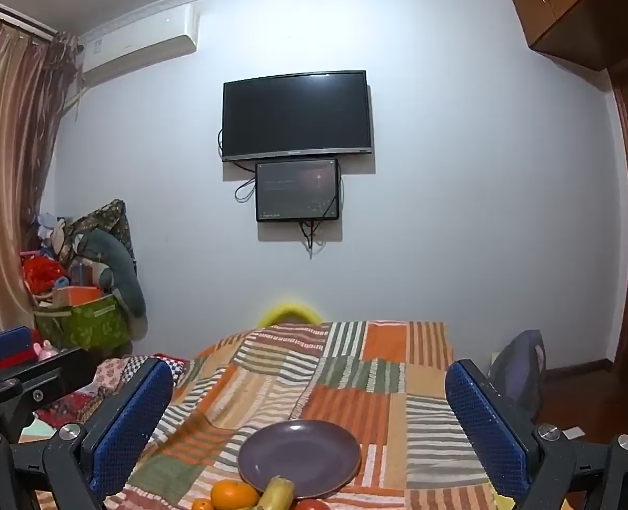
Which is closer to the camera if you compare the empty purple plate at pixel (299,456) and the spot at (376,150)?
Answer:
empty purple plate at pixel (299,456)
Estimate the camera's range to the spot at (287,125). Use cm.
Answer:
145.5
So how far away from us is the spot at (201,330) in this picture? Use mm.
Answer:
1658
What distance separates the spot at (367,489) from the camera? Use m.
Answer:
0.358
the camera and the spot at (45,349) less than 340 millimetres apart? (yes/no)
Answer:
No.
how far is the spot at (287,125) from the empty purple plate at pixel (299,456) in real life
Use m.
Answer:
1.379
